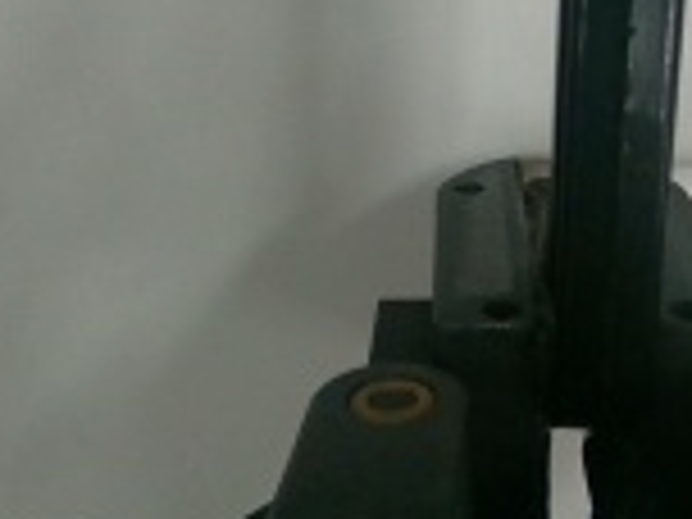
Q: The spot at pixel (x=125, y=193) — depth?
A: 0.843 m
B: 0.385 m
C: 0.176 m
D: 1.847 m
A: C
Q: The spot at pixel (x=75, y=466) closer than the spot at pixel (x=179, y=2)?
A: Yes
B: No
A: B
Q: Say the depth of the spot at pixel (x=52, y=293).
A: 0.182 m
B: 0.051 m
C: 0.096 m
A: A
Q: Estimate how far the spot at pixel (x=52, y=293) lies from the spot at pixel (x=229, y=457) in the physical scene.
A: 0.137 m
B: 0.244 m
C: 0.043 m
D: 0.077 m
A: C
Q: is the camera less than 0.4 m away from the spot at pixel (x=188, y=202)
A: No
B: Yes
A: B
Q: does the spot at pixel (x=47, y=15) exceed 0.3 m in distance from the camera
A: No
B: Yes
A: A
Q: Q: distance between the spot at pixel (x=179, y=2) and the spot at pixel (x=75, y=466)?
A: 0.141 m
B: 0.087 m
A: B
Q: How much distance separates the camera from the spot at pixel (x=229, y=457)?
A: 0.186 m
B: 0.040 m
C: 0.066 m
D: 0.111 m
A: A
